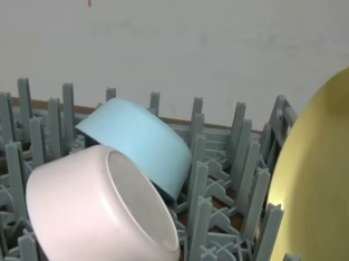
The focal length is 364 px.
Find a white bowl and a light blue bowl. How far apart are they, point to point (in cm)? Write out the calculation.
White bowl: pixel (102, 227), depth ≈ 20.2 cm
Light blue bowl: pixel (142, 143), depth ≈ 30.5 cm
Difference in the image plane ≈ 5.7 cm
Depth difference = 30.5 - 20.2 = 10.3 cm
Distance = √(difference in the image plane² + depth difference²) = √(5.7² + 10.3²) = 11.8 cm
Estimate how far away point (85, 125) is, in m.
0.32
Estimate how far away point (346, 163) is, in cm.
28.4
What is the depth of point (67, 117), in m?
0.47
